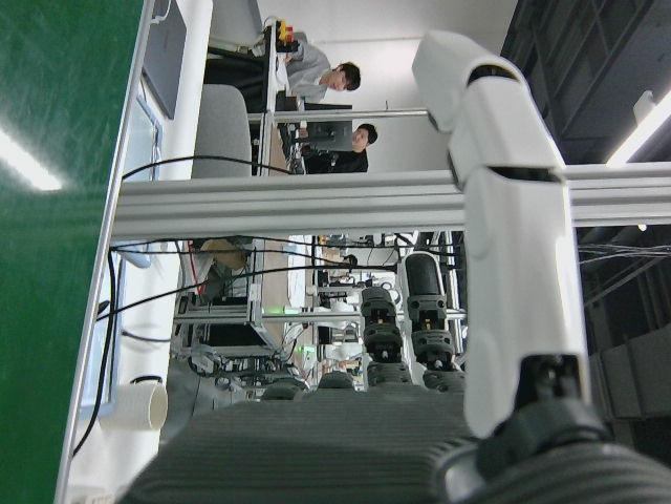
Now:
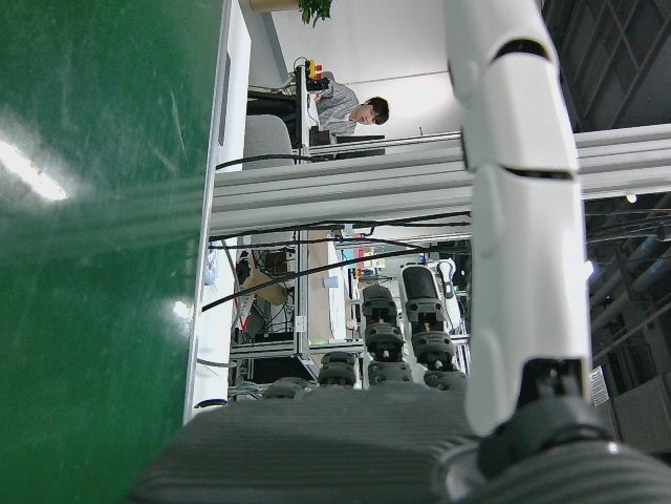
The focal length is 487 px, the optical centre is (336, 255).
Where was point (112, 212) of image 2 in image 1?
out of view
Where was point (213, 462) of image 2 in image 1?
on the gripper
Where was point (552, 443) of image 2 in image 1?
on the gripper
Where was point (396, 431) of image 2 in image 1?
on the gripper
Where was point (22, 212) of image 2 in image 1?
out of view
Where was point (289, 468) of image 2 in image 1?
on the gripper
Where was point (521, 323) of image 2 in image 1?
on the gripper
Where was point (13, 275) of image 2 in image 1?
out of view
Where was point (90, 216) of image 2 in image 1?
out of view
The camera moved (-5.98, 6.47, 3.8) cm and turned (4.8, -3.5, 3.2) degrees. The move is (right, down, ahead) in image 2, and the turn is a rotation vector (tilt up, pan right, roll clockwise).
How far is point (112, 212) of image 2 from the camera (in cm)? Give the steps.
Same point in image 1: out of view, so can't triangulate
Depth ~ 22.0 cm
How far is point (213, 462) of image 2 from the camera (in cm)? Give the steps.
Same point in image 1: it moves with the camera, so can't triangulate
Depth ~ 8.2 cm
